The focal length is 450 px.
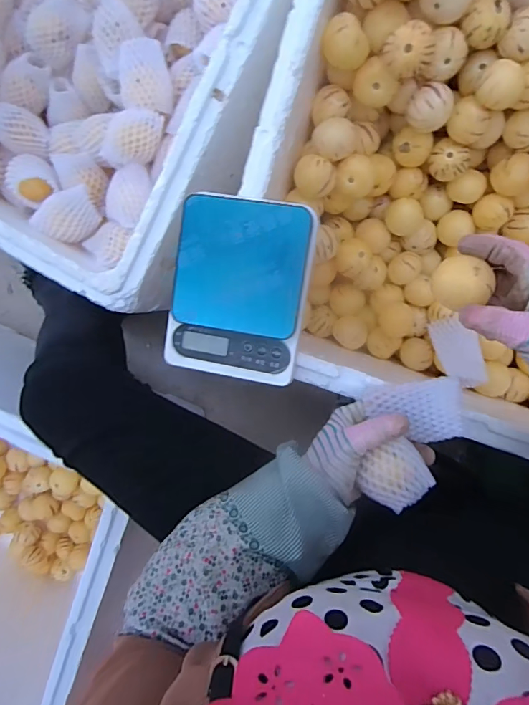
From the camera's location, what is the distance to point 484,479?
649mm

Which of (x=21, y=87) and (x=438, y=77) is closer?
(x=438, y=77)

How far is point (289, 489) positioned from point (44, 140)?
53.8 centimetres

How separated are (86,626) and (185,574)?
0.936ft

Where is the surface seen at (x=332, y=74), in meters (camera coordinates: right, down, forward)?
(0.075, -0.308, 0.498)

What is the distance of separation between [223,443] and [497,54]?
19.67 inches

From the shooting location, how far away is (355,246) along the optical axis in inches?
21.64

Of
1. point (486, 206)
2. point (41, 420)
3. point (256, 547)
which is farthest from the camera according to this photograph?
point (486, 206)

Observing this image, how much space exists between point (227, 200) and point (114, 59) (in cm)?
26.3

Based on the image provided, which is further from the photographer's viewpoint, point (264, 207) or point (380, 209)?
point (380, 209)

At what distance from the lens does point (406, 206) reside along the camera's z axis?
547 millimetres

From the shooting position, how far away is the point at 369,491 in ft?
1.268

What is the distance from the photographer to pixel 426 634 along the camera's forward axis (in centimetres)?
24.5

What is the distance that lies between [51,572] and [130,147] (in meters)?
0.818

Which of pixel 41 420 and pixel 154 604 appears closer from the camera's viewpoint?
pixel 154 604

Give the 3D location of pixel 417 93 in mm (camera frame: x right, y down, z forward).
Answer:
(161, -272, 472)

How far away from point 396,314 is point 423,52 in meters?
0.292

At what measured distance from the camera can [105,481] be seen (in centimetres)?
44.3

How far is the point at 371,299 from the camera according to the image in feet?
1.995

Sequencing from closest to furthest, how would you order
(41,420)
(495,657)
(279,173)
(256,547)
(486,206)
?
(495,657) < (256,547) < (41,420) < (279,173) < (486,206)

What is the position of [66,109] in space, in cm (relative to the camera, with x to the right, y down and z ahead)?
(-26.4, -32.3, 59.8)

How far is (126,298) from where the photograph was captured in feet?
1.629

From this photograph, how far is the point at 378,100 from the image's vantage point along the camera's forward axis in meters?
0.480
